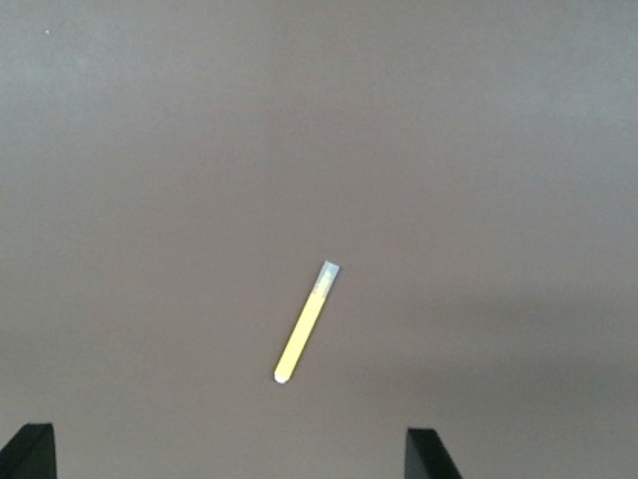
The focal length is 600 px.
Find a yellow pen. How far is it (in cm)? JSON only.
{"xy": [307, 321], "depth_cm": 59.6}
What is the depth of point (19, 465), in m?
0.128
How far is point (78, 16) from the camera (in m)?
0.564
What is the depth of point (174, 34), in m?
0.565
